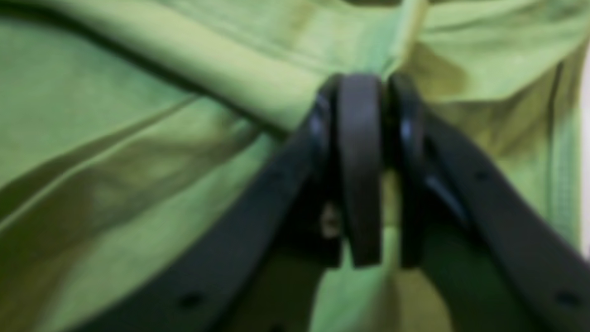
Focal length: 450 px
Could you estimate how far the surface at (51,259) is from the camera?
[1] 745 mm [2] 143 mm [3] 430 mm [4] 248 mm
2
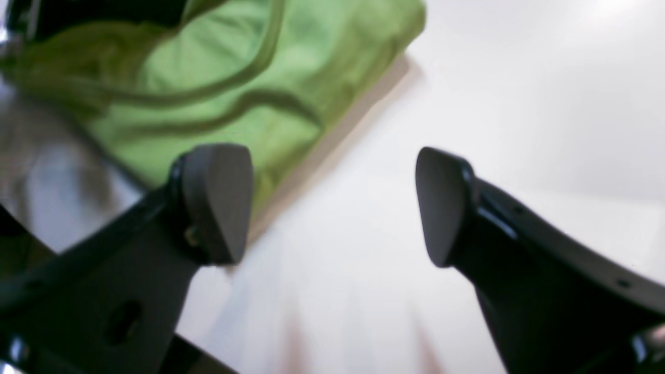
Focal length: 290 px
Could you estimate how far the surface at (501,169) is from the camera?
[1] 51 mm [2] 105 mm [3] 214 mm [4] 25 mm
3
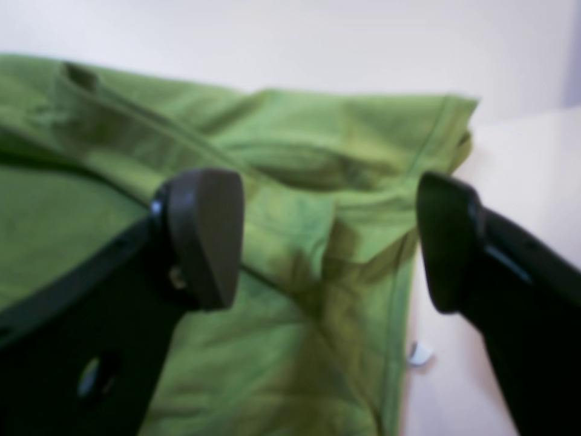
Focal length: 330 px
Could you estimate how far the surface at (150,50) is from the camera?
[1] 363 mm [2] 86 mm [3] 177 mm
3
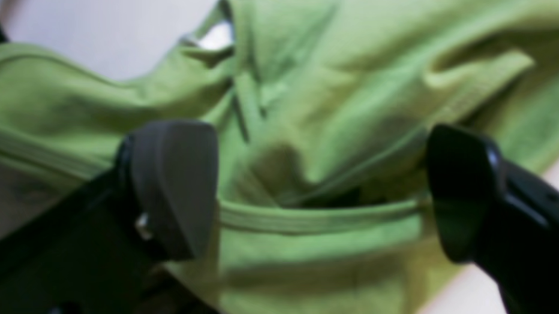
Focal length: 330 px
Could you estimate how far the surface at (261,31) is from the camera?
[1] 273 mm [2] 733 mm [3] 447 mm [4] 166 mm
4
